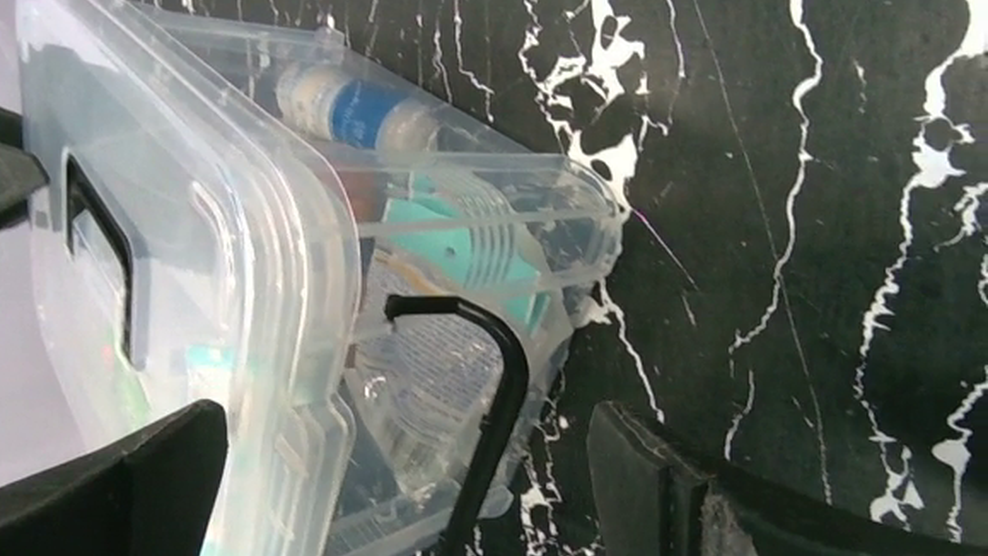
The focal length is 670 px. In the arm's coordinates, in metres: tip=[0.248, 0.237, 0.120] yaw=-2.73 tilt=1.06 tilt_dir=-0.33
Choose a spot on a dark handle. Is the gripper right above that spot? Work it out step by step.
Dark handle: pixel (497, 428)
Spot straight below the gripper: (519, 382)
Error right in the image ≈ -0.006 m
Error up in the image ≈ -0.015 m
Image right, in the arm's axes = (cos(yaw), sin(yaw)) = (cos(-2.73), sin(-2.73)) = (-0.916, -0.400)
Image up, in the arm's axes = (-sin(yaw), cos(yaw)) = (0.400, -0.916)
Move = error right × image right + error up × image up = -0.006 × (-0.916, -0.400) + (-0.015) × (0.400, -0.916) = (-0.001, 0.016) m
New position = tip + move = (0.248, 0.237) + (-0.001, 0.016) = (0.247, 0.253) m
Distance to move = √((-0.001)² + 0.016²) = 0.016 m
Lined up (within 0.02 m)? 0.016 < 0.02, so yes
